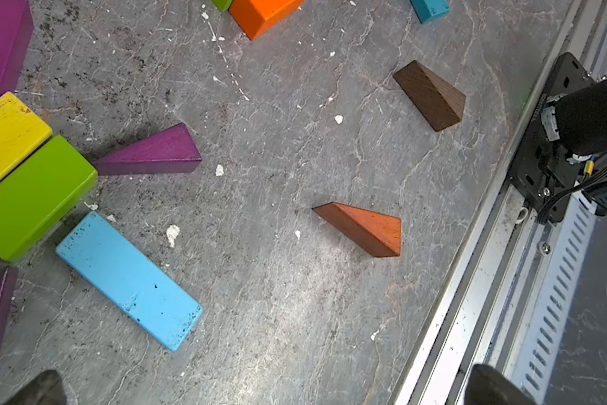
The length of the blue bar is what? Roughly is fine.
86mm
